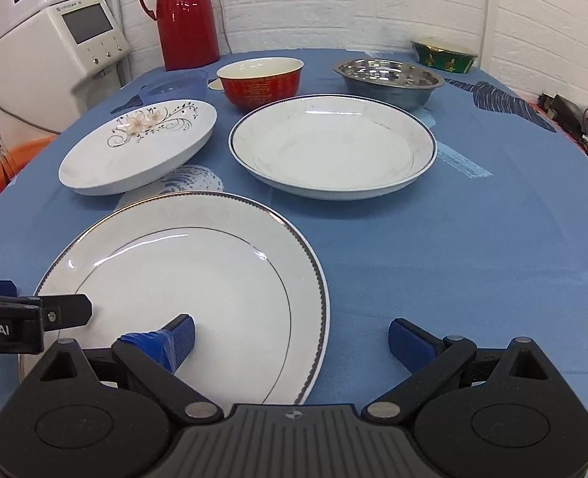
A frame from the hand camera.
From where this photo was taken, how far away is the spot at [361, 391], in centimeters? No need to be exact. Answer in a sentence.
The spot at [361, 391] is at a depth of 13 centimeters.
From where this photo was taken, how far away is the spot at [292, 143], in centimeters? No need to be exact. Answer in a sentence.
The spot at [292, 143] is at a depth of 28 centimeters.
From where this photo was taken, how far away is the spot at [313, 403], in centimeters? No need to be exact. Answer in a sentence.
The spot at [313, 403] is at a depth of 13 centimeters.
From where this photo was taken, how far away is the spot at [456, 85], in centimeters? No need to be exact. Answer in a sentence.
The spot at [456, 85] is at a depth of 46 centimeters.
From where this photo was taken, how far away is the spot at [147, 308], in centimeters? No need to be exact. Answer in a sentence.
The spot at [147, 308] is at a depth of 16 centimeters.
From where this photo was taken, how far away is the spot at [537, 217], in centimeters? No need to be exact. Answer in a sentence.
The spot at [537, 217] is at a depth of 21 centimeters.
